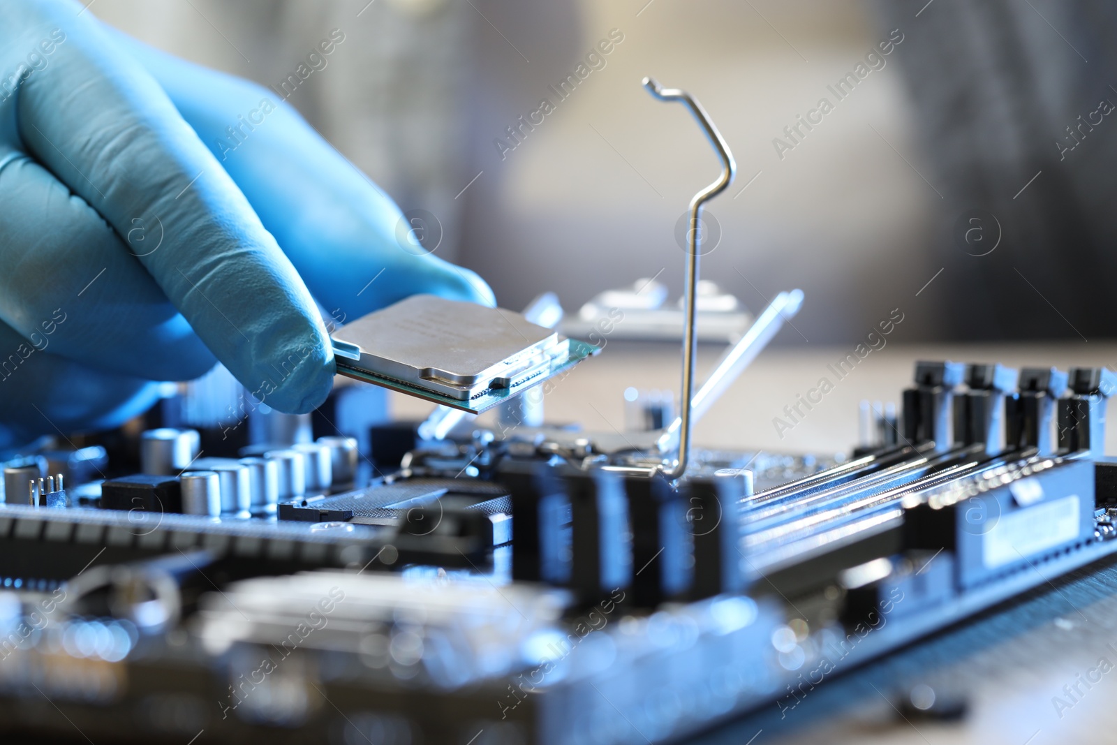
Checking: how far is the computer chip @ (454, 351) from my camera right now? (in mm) 269 millimetres.
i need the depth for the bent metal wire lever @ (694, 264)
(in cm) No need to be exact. 24 centimetres.
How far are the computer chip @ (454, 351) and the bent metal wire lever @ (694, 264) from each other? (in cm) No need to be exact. 5 centimetres.
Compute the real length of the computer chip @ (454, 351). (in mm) 40 millimetres.
